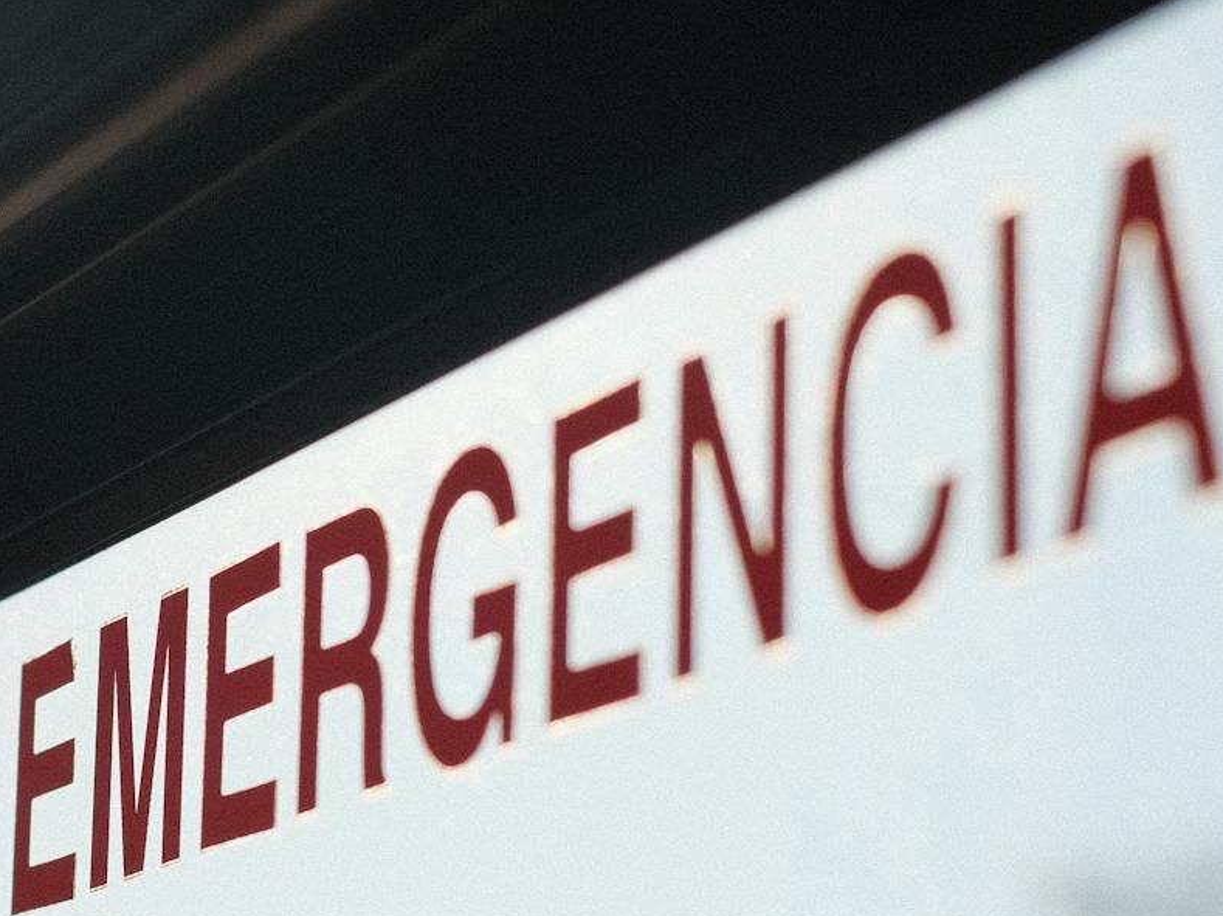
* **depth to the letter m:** 59cm
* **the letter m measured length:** 4cm
